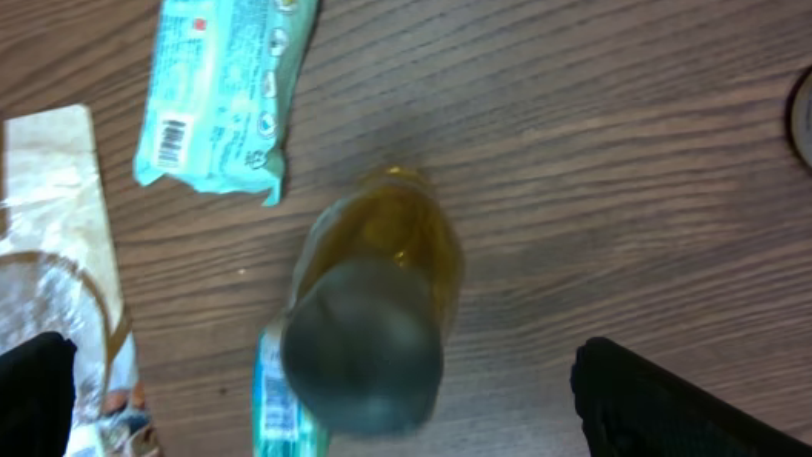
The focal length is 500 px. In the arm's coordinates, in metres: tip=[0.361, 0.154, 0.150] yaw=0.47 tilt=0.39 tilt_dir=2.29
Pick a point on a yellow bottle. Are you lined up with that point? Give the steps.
Yellow bottle: pixel (377, 274)
Where the gripper would land: (336, 360)
Offset right in the picture ≈ 0.007 m
Offset up in the picture ≈ 0.016 m
Picture right, in the arm's axes = (cos(yaw), sin(yaw)) = (cos(0.47), sin(0.47)) = (0.892, 0.453)
Picture up, in the arm's axes = (-sin(yaw), cos(yaw)) = (-0.453, 0.892)
Move = offset right × picture right + offset up × picture up = 0.007 × (0.892, 0.453) + 0.016 × (-0.453, 0.892) = (-0.001, 0.017) m
New position = tip + move = (0.361, 0.154) + (-0.001, 0.017) = (0.360, 0.171) m
Length of the move = √((-0.001)² + 0.017²) = 0.017 m
Lined up (within 0.02 m)? 0.017 < 0.02, so yes
